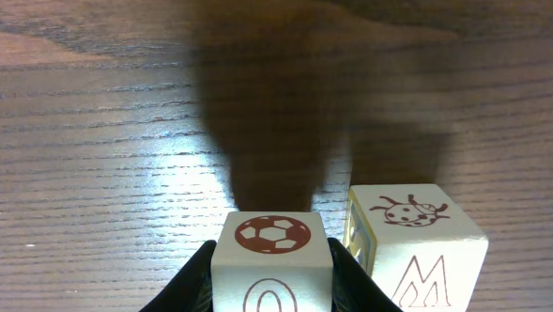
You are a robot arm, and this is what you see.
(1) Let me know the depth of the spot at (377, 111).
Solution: 9.8 centimetres
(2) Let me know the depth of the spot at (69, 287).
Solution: 12.5 centimetres
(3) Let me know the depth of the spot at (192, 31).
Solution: 8.7 centimetres
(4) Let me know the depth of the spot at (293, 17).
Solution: 8.6 centimetres
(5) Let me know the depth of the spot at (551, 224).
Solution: 11.7 centimetres
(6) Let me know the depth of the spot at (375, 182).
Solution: 10.8 centimetres
